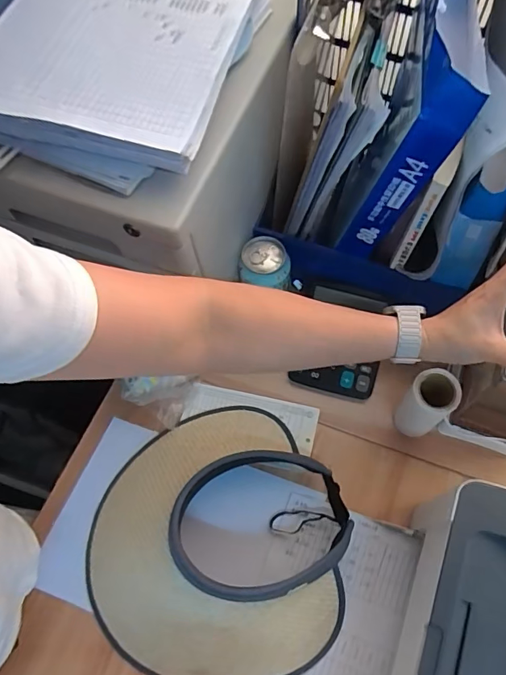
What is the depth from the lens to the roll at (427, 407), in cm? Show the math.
Edges: (447, 369), (404, 436)
Real size parallel to the image plane ≈ 9.8 cm
Size in pixels = √((447 − 404)² + (436 − 369)²) = 80 px
Focal length ≈ 450 px
Depth = focal length × real size ÷ size in pixels = 450 × 9.8 ÷ 80 = 55.1 cm
